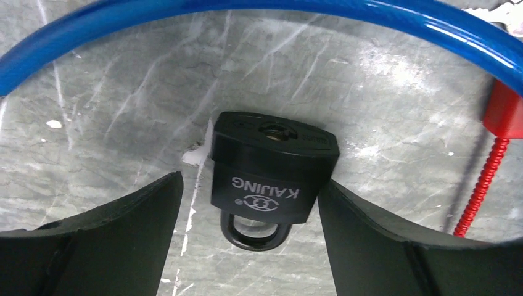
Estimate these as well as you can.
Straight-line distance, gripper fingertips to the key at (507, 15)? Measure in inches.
About 5.2 inches straight-line.
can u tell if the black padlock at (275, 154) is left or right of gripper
Right!
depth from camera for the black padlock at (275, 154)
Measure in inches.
It's 4.5 inches away.
